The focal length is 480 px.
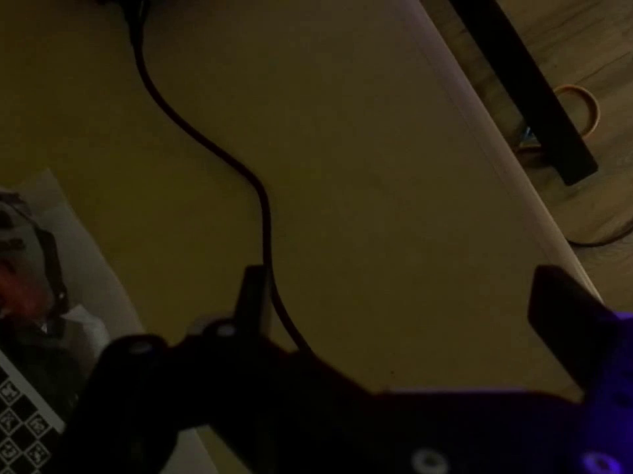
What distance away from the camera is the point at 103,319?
47.3 centimetres

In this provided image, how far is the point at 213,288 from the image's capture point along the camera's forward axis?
1.537 ft

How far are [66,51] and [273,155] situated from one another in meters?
0.250

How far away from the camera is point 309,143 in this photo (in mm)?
464

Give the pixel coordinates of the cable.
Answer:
(266, 217)

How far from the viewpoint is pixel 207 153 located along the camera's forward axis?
477 millimetres

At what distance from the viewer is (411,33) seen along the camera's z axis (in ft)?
1.500

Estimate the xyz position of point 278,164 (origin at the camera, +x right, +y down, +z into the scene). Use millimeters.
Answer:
(-37, -70, 467)

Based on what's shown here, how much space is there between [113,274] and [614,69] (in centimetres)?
125.5

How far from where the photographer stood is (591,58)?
3.934 feet

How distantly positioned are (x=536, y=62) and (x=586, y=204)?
0.376 metres

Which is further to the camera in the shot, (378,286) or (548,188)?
(548,188)

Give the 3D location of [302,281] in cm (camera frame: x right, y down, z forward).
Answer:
(-1.4, 4.2, 45.7)

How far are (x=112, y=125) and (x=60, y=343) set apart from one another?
0.221 meters

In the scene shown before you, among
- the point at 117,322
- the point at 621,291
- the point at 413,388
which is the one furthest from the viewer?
the point at 621,291

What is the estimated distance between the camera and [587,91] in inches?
47.10

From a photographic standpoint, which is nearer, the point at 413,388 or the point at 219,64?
the point at 413,388

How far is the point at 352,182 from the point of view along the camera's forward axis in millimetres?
456
